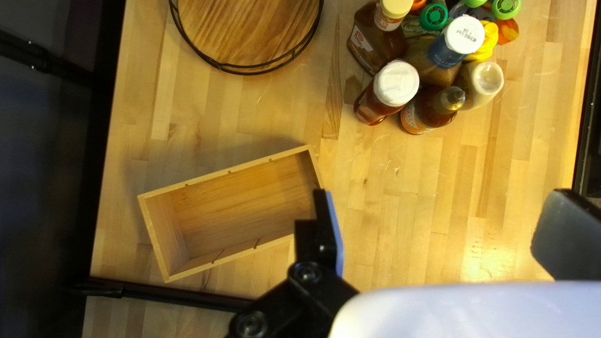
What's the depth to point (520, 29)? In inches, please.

24.7 in.

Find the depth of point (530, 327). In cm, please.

7.2 cm.

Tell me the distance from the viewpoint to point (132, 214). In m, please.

0.614 m.

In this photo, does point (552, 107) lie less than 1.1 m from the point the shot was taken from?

Yes.

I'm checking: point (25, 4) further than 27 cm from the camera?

Yes.

